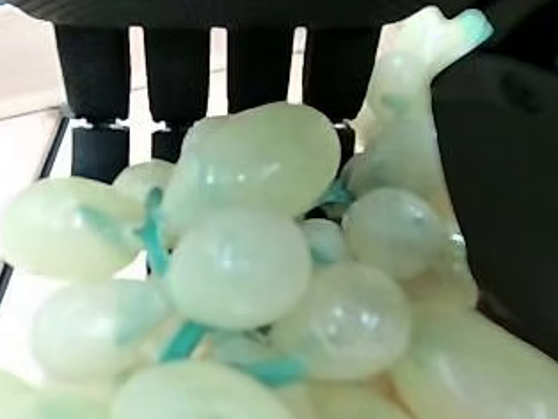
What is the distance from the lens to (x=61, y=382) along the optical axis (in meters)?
0.083

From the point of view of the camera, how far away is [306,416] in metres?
0.082

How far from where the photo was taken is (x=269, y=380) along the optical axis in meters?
0.080

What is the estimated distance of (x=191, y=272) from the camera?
77mm

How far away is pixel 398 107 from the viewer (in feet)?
0.364

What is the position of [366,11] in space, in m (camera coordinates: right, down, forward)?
(0.011, -0.026, 0.071)

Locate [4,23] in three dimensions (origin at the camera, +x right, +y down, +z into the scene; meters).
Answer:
(-0.139, -0.095, 0.257)

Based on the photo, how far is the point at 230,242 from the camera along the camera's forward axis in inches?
3.04

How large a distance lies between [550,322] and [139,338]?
0.058 m

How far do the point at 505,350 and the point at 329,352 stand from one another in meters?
0.025

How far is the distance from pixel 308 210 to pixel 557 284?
0.038 meters

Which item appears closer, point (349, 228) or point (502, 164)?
point (502, 164)

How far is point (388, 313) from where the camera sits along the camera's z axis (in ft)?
0.272

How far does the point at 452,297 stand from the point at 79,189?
0.064 metres

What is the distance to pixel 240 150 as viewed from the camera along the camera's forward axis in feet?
0.282

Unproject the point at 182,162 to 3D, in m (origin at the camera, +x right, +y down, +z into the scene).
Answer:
(-0.016, -0.008, 0.088)

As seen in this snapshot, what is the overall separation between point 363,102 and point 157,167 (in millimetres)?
46

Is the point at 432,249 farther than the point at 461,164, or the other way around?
the point at 432,249

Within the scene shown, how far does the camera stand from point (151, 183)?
9.4cm

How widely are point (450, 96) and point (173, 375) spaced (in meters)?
0.050

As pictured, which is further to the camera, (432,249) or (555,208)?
(432,249)
